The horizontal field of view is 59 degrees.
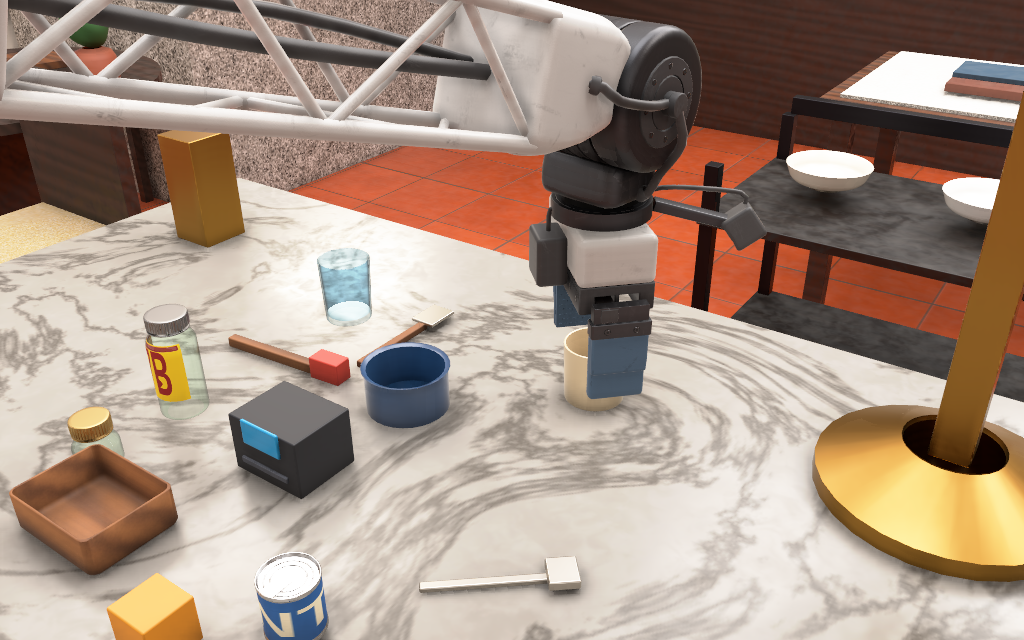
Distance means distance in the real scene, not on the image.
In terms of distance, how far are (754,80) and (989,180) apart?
3.00 m

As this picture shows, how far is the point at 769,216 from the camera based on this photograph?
6.205ft

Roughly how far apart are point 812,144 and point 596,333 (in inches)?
173.15

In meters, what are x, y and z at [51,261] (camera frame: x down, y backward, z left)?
(-0.094, -1.457, 0.742)

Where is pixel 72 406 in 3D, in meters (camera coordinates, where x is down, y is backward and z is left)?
(0.104, -1.092, 0.531)

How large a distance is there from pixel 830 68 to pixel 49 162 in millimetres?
3523

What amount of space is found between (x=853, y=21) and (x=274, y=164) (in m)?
2.78

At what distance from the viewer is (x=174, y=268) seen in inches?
56.35

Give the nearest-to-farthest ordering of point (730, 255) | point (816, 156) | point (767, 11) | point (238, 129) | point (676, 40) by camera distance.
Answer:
point (238, 129) < point (676, 40) < point (816, 156) < point (730, 255) < point (767, 11)

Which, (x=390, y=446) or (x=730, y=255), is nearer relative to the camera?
(x=390, y=446)

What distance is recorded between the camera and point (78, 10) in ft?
0.98

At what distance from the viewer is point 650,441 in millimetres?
1023

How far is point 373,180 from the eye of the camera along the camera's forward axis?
4.25 metres

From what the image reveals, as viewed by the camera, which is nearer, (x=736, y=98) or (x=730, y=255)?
(x=730, y=255)

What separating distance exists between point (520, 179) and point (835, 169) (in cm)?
236.3

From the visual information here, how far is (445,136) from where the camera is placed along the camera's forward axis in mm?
438

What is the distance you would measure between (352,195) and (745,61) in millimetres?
2153

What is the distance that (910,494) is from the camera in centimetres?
87.4

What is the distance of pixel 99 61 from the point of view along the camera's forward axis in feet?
9.17

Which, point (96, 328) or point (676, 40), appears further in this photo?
point (96, 328)

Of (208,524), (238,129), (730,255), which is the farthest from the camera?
(730,255)

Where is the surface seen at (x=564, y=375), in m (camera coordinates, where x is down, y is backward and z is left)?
(0.067, -1.086, -0.063)

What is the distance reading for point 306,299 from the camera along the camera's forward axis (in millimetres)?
1335
